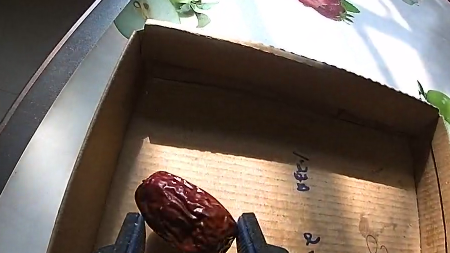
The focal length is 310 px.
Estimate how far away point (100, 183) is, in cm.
13.4
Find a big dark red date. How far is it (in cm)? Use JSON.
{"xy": [183, 213], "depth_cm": 11.3}
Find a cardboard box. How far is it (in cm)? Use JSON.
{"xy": [227, 116], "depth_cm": 17.1}
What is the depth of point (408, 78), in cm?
22.4
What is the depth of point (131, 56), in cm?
14.9
